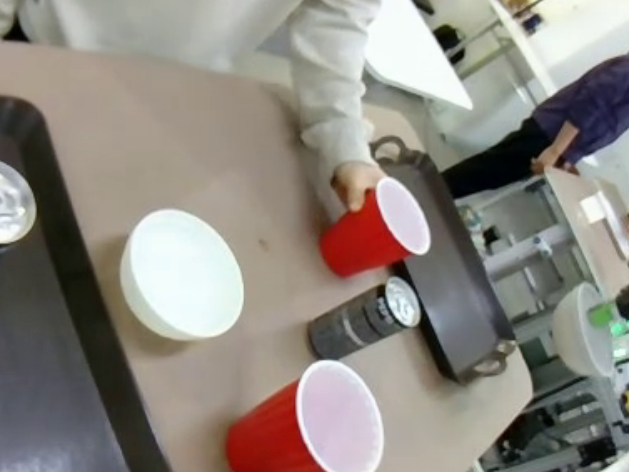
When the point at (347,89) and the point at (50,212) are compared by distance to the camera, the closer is the point at (50,212).
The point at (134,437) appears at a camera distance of 17.2 inches.
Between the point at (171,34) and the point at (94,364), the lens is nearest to the point at (94,364).
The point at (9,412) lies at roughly 14.5 inches from the camera.
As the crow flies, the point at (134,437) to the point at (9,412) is 4.1 inches.
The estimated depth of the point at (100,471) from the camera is 16.4 inches.
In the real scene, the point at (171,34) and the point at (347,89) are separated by 9.4 inches, point to point.
